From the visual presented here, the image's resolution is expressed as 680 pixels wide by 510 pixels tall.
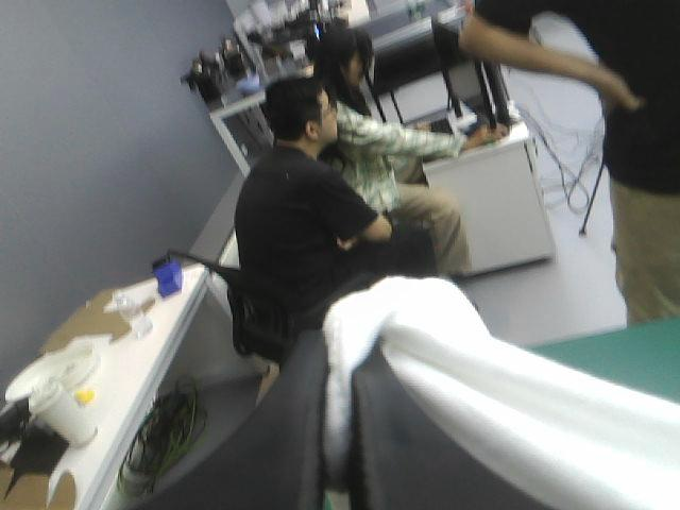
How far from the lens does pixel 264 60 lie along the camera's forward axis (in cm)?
332.5

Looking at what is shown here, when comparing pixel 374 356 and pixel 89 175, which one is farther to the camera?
pixel 89 175

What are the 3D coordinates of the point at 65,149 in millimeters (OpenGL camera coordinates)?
(-1449, 428, -2838)

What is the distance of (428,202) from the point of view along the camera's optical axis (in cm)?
212.2

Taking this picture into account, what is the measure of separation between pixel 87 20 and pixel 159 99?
683 millimetres

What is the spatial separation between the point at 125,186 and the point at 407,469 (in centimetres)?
339.9

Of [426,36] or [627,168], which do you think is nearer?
[627,168]

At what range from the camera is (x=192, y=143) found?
4099 mm

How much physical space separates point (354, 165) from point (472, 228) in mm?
581

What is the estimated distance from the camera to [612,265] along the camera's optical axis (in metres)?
2.113

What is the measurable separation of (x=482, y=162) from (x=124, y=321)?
1.553m

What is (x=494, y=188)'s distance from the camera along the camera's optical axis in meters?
2.177

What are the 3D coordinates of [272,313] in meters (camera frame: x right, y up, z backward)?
(-0.220, -0.294, -1.816)

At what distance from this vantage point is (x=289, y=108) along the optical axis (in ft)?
5.745

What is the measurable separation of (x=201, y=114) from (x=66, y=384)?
9.891 ft

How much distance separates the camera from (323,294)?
5.797ft

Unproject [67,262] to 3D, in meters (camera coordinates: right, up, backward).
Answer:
(-1.332, -0.169, -2.627)

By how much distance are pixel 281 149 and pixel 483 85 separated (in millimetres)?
889

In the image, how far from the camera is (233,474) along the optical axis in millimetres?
66

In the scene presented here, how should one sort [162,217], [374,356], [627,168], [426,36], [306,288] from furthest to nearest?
[162,217] > [426,36] > [306,288] > [627,168] > [374,356]

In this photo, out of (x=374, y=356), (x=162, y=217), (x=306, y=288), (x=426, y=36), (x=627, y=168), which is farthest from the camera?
(x=162, y=217)

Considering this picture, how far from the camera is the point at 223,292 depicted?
2.253 m

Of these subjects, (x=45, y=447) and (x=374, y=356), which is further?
(x=45, y=447)
